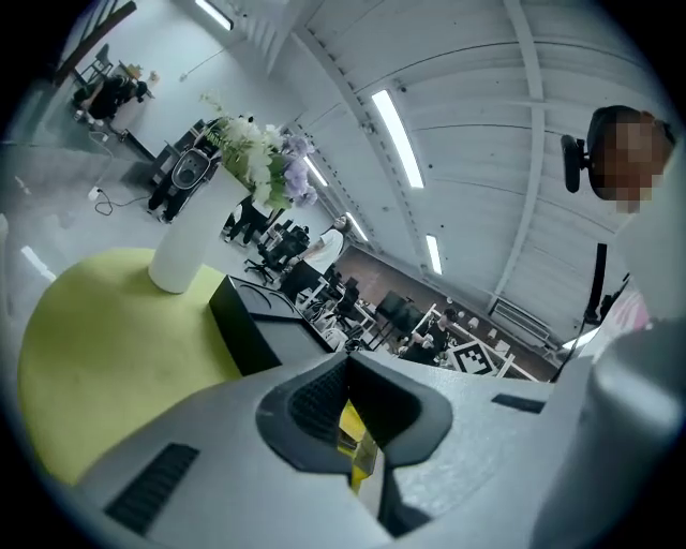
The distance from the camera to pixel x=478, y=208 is 190.6 cm.
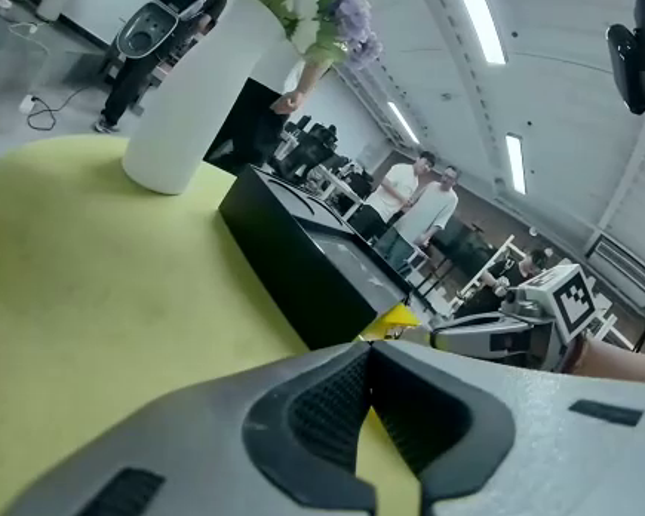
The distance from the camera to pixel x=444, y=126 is 363.7 cm.
